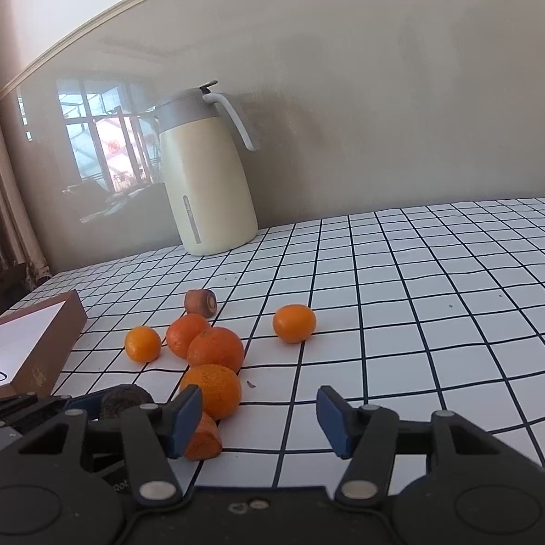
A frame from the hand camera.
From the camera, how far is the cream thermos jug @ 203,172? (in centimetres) 48.3 cm
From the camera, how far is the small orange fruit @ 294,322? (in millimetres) 260 mm
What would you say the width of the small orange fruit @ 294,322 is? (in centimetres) 3.3 cm
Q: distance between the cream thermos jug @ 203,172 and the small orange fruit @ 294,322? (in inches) 13.0 in
